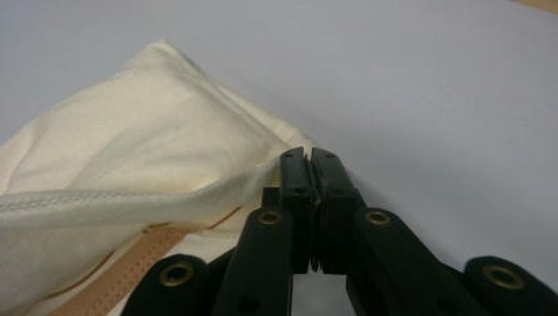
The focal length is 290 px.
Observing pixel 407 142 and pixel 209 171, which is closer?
pixel 209 171

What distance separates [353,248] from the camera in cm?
7.3

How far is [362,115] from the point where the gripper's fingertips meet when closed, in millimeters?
49

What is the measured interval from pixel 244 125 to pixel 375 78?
0.078 metres

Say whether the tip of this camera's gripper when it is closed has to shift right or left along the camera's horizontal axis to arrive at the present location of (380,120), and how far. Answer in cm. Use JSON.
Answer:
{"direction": "right", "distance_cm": 4.0}

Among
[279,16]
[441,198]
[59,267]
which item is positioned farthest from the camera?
[279,16]

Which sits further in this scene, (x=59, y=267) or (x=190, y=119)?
(x=190, y=119)

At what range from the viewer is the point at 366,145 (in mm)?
130

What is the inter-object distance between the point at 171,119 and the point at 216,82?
0.154 ft

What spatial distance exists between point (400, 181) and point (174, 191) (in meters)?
0.090

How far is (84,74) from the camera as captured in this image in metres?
0.168

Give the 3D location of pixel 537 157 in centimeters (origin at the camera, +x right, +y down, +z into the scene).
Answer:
(11.0, 0.0, 12.0)

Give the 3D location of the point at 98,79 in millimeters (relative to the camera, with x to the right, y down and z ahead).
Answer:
(-105, -45, 165)

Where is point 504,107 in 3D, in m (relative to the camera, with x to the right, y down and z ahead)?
(0.107, -0.024, 0.134)

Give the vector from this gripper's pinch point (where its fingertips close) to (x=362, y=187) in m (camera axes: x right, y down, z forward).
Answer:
(0.026, 0.006, 0.007)

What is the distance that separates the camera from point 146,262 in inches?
3.66

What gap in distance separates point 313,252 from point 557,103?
14.0 cm

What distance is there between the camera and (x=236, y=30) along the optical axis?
0.176 metres

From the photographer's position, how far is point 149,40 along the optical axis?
17.9 centimetres

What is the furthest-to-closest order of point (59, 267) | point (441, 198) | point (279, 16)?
1. point (279, 16)
2. point (441, 198)
3. point (59, 267)

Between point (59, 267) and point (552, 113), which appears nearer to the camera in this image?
point (59, 267)

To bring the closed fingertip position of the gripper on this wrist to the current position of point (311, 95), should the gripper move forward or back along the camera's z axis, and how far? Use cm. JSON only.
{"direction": "forward", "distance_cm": 3.4}

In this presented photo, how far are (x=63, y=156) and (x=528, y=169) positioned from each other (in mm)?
192

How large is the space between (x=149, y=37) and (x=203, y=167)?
128mm

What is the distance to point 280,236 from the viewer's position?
0.065m

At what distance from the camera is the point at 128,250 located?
0.315 ft

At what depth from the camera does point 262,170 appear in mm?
106
